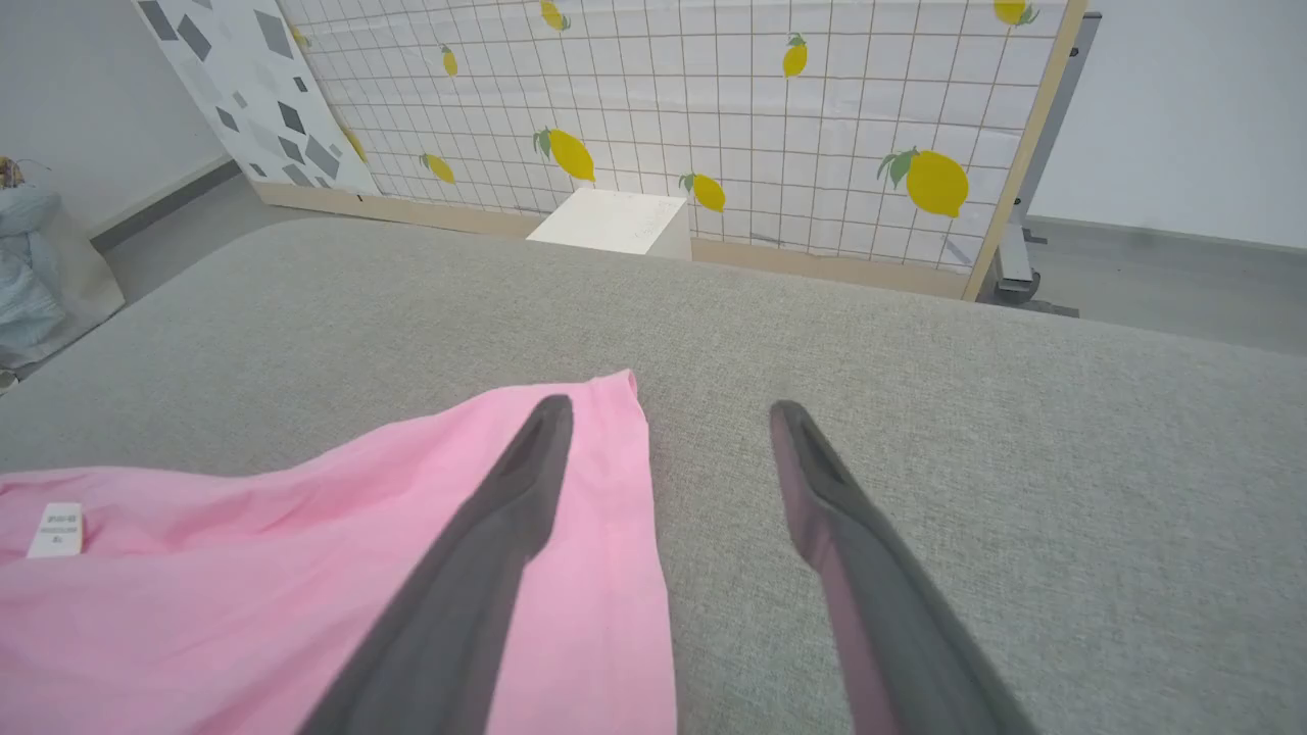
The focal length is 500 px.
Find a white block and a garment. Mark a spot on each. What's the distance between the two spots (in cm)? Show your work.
White block: pixel (606, 221), depth ≈ 77.3 cm
Garment: pixel (184, 631), depth ≈ 16.9 cm
Offset in the image plane ≈ 33.1 cm
Depth offset = 77.3 - 16.9 = 60.4 cm
Total distance = √(offset in the image plane² + depth offset²) = √(33.1² + 60.4²) = 68.9 cm
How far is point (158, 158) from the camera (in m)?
1.381
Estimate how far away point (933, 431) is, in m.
0.207
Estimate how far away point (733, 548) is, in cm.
18.4
